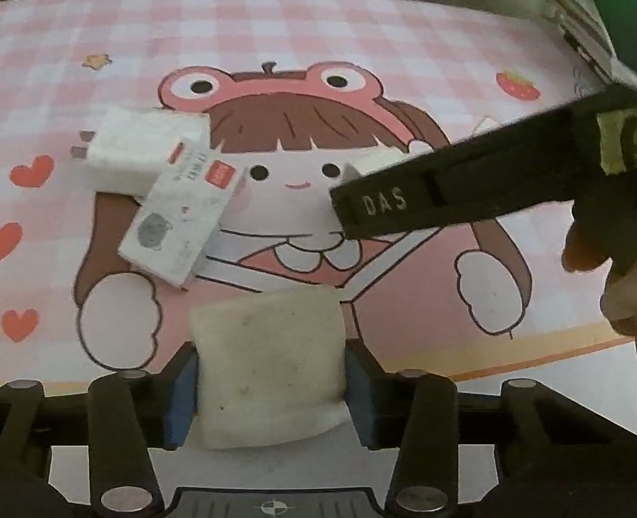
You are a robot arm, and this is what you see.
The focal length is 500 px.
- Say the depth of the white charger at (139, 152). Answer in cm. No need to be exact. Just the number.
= 21
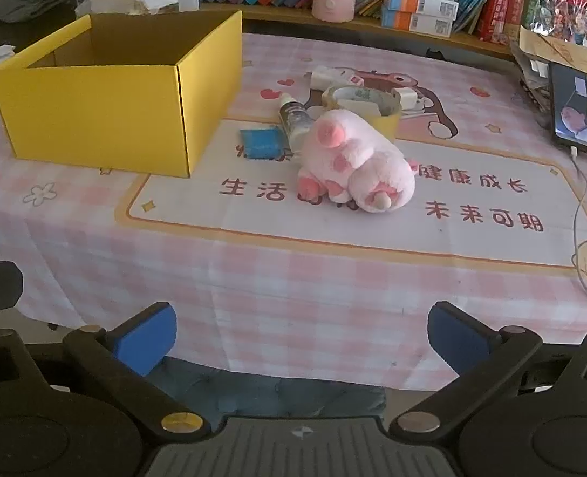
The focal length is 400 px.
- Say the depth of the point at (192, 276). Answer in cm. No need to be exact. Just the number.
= 33
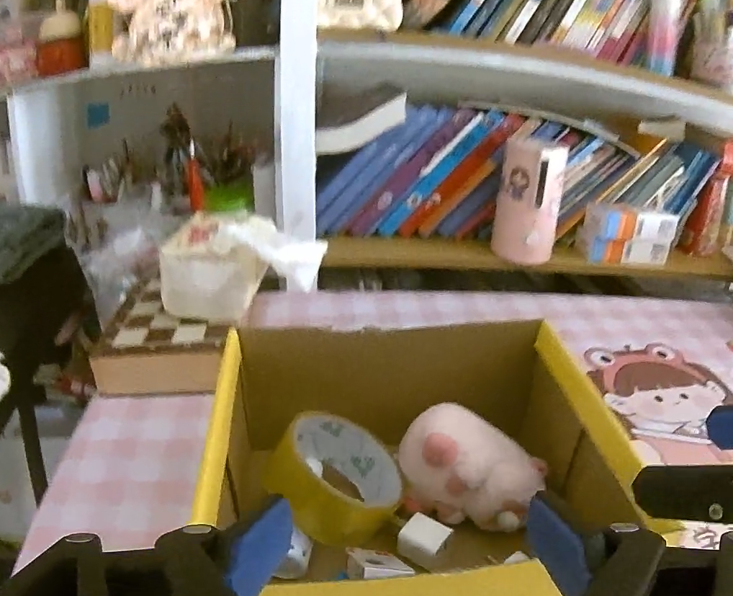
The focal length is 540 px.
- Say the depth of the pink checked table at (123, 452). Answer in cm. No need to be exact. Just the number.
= 42
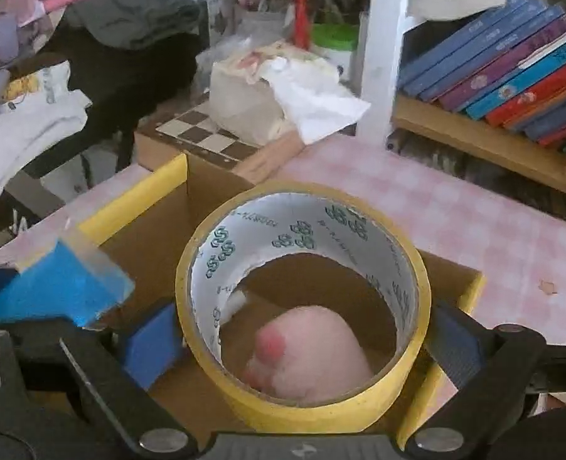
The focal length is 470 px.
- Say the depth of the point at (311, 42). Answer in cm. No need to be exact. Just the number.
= 66
